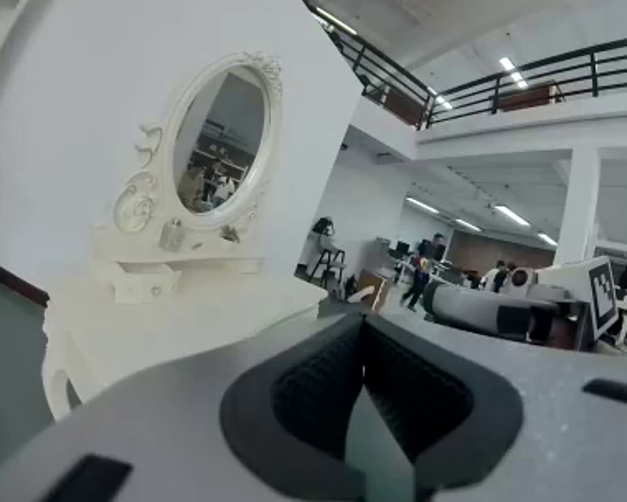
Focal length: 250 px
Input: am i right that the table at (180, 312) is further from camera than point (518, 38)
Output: No.
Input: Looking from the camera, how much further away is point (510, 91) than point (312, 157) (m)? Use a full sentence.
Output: How much farther point (510, 91) is than point (312, 157) from the camera: 0.73 meters.
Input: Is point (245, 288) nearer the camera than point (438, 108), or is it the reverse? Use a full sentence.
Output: Of point (245, 288) and point (438, 108), nearest the camera position is point (245, 288).
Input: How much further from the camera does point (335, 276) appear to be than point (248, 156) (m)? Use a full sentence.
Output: Relative to point (248, 156), point (335, 276) is further back by 2.94 meters.
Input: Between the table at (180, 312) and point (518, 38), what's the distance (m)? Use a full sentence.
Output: The estimated distance from point (518, 38) to the table at (180, 312) is 6.43 meters.
